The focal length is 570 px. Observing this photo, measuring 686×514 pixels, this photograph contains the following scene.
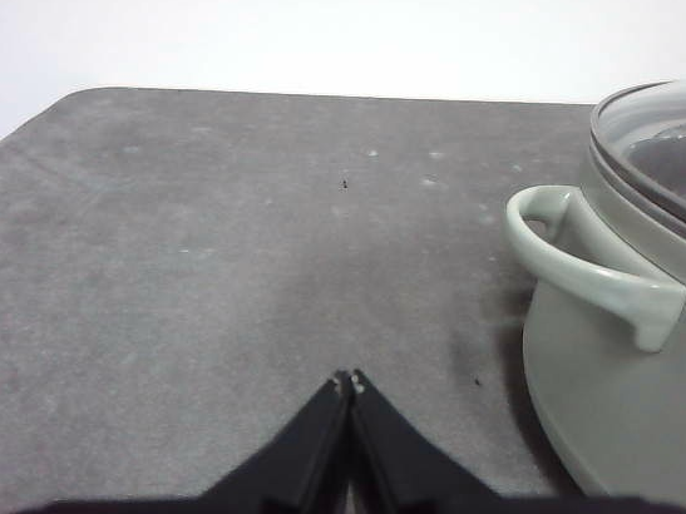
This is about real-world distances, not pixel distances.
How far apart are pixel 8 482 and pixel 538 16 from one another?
0.718m

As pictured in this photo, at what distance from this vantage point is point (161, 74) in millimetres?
738

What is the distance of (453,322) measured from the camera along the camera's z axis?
34.9cm

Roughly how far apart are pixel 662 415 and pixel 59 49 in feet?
2.531

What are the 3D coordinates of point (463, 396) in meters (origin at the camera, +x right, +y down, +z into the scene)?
(0.063, 0.073, 0.295)

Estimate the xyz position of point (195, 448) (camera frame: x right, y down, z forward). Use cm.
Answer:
(-6.8, 8.9, 26.2)

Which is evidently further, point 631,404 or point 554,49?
point 554,49

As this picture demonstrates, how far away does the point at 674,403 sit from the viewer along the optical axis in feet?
0.592

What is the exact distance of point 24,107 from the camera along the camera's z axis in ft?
2.488

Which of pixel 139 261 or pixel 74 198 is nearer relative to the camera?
pixel 139 261

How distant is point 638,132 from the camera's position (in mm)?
272

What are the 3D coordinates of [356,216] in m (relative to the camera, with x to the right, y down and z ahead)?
(0.011, -0.033, 0.464)

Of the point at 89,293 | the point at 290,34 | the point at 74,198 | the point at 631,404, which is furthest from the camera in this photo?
the point at 290,34

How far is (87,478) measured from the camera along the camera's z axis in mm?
247

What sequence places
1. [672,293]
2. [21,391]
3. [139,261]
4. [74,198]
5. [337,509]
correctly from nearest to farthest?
[337,509] < [672,293] < [21,391] < [139,261] < [74,198]

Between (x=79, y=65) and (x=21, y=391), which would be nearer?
(x=21, y=391)

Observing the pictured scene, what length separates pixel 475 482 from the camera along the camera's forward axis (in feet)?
0.265

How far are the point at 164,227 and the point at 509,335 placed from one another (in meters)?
0.265

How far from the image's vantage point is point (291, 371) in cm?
30.7

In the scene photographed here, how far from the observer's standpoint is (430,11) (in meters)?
0.703

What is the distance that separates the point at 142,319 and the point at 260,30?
48.5cm

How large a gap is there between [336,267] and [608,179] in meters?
0.221

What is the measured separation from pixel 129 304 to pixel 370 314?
0.491 ft
